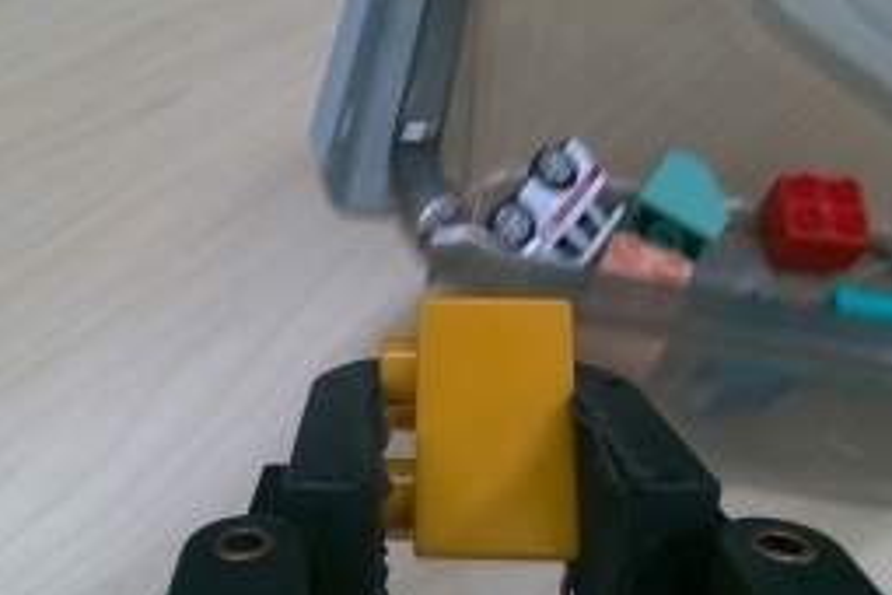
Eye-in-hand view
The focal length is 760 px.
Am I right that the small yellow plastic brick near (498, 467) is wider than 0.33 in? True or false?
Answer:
true
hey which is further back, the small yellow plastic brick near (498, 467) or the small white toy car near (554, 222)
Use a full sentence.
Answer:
Comparing how far the small yellow plastic brick near (498, 467) and the small white toy car near (554, 222) are from the camera, the farther is the small white toy car.
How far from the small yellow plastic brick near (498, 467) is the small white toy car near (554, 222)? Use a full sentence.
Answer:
The distance separating the small white toy car near (554, 222) and the small yellow plastic brick near (498, 467) is roughly 18.8 cm.
